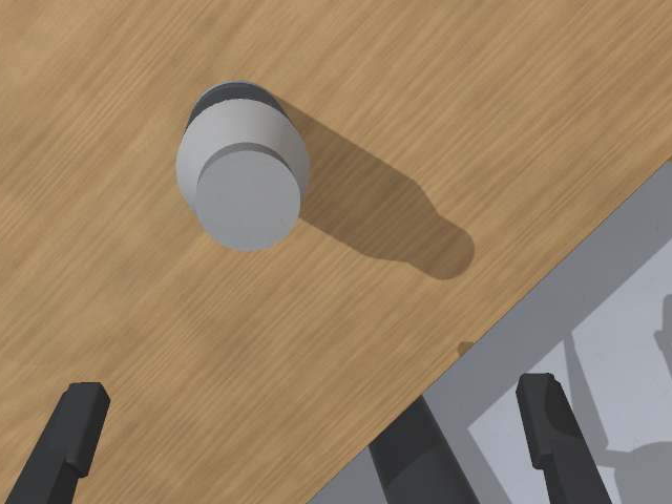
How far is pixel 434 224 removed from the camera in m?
0.333

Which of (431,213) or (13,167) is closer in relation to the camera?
(13,167)

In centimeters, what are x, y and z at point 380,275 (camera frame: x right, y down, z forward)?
(2.5, 1.3, 33.8)

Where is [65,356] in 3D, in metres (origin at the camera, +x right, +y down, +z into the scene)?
(-0.142, 0.055, 0.323)

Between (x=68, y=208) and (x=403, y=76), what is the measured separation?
176mm

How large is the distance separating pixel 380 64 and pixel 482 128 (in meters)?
0.065

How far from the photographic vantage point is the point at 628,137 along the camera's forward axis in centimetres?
33.4

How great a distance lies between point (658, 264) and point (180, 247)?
0.631 metres

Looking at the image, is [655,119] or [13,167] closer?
[13,167]

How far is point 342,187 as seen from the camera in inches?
12.47

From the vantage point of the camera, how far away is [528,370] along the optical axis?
0.778 m

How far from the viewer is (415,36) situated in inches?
11.66

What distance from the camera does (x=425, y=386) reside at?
370mm

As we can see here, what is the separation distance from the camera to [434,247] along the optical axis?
0.338 meters

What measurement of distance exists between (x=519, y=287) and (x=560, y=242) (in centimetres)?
3.5

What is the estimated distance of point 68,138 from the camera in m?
0.286

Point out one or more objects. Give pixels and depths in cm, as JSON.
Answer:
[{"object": "bottle", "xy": [243, 169], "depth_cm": 17.2}]
